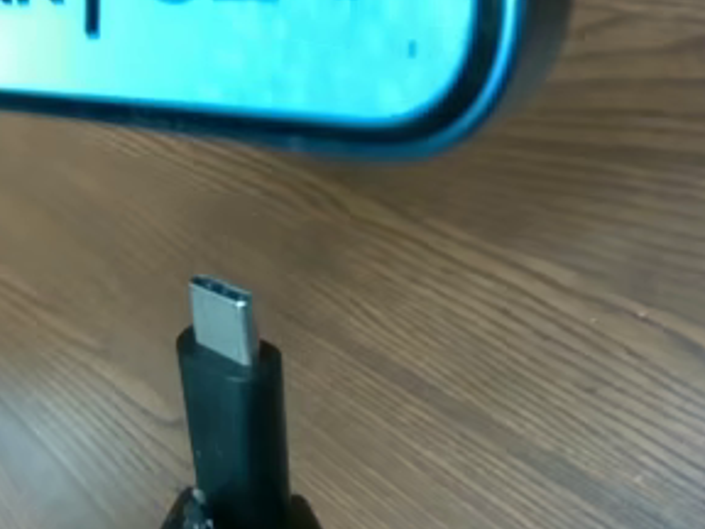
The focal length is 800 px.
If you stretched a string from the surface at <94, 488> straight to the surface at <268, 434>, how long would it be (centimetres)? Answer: 45.7 cm
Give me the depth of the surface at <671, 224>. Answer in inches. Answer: 13.5 in
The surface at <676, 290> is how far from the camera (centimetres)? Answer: 33.4 cm
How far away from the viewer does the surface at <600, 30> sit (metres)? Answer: 0.379 m
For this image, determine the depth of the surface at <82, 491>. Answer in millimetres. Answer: 500 mm
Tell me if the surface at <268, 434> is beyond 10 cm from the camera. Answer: no
